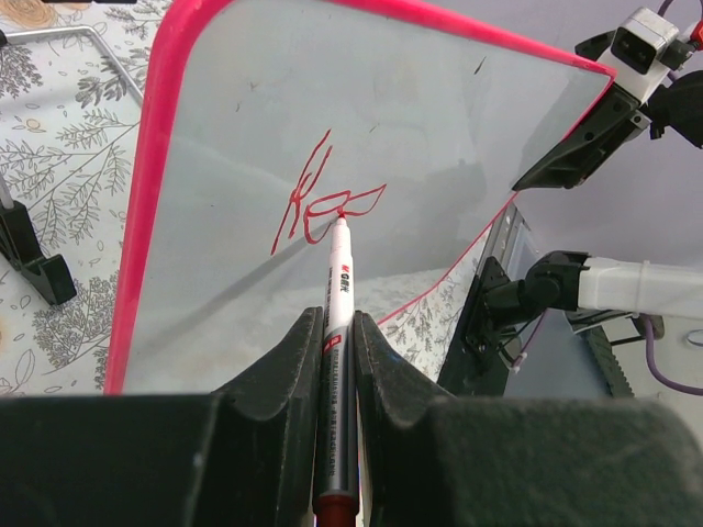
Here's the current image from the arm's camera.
Question: The spot at [579, 40] to the slim white marker pen seen at [339, 269], how far?
Answer: 0.689 metres

Question: At what distance from the camera does the spot at [354, 511] appear?
Answer: 0.084 metres

Question: What's the camera depth reading for the slim white marker pen seen at [339, 269]?
Answer: 0.158 metres

Question: Work out whether the spot at [341, 143] or the spot at [579, 40] is the more distant one.
Answer: the spot at [579, 40]

Question: For the log: distance between the spot at [186, 236] and the spot at [601, 425]?
Answer: 0.120 metres

